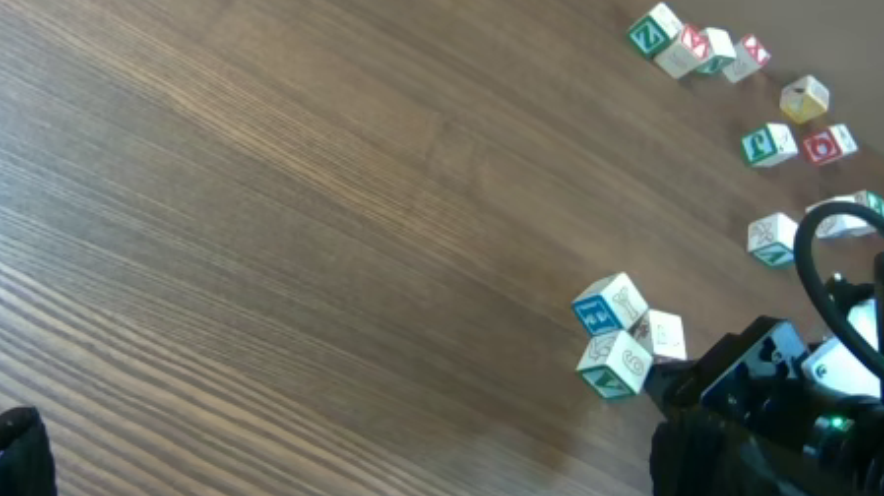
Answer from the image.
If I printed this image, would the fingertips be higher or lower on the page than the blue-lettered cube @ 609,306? lower
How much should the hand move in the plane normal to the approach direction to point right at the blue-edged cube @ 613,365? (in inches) right: 6 / down: 7
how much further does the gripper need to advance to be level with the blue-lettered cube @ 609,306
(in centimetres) 27
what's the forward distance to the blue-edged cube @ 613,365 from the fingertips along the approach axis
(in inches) 9
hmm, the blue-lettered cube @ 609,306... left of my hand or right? right
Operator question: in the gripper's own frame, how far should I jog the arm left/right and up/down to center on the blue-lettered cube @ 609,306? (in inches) right: 6 / down: 6
